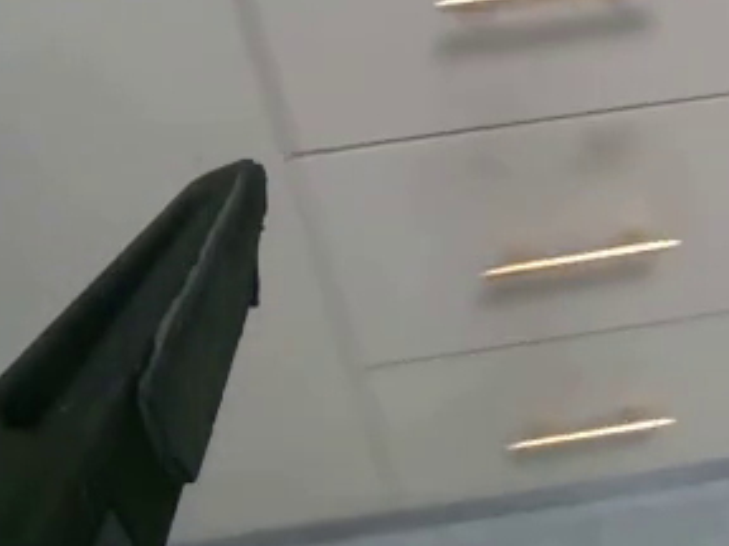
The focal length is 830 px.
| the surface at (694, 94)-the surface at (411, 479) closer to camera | surface at (694, 94) |
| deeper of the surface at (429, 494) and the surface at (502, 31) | surface at (429, 494) |
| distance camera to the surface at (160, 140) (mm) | 613 |
